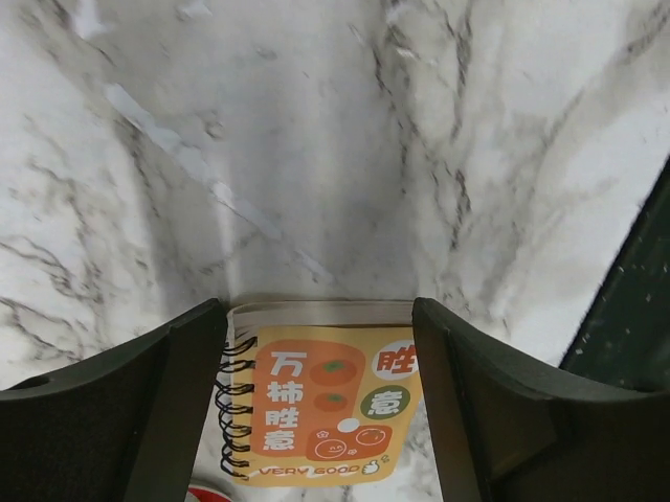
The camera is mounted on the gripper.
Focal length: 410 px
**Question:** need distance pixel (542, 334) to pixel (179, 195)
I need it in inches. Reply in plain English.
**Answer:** The actual distance between pixel (542, 334) and pixel (179, 195) is close to 6 in.

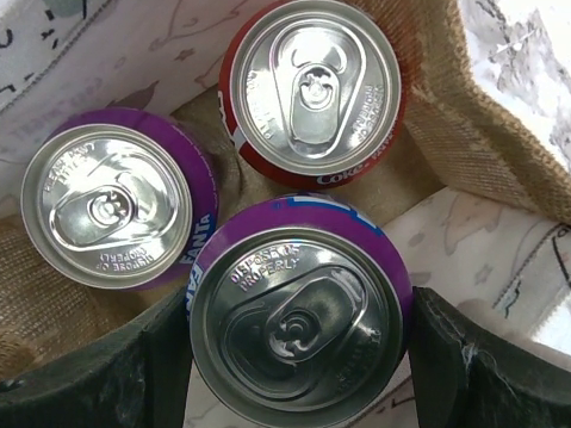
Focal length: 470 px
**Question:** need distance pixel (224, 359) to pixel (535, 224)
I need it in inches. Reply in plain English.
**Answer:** The actual distance between pixel (224, 359) and pixel (535, 224) is close to 4 in.

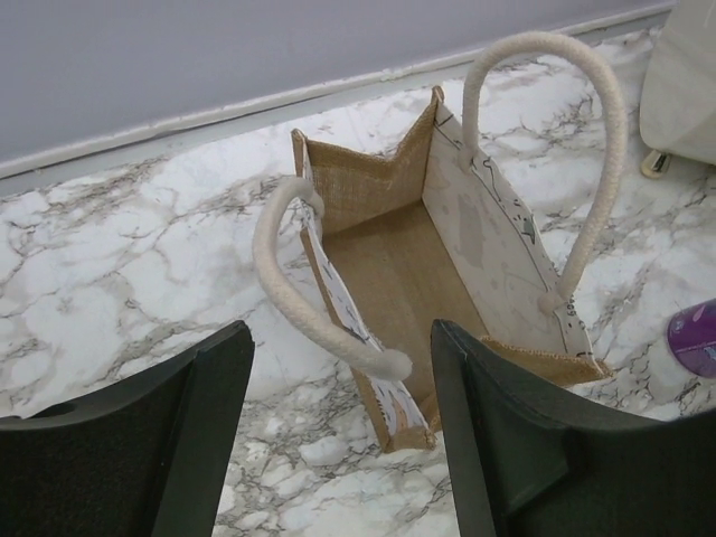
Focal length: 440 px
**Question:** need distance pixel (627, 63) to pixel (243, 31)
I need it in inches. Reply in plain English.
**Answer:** The actual distance between pixel (627, 63) and pixel (243, 31) is close to 17 in.

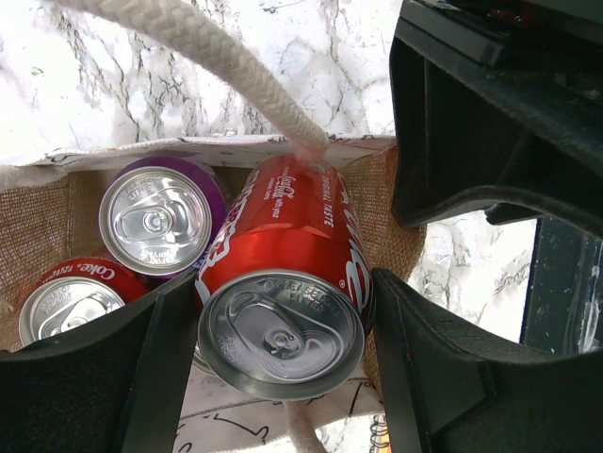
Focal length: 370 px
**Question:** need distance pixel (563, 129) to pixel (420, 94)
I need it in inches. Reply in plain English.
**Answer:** The actual distance between pixel (563, 129) and pixel (420, 94) is close to 3 in.

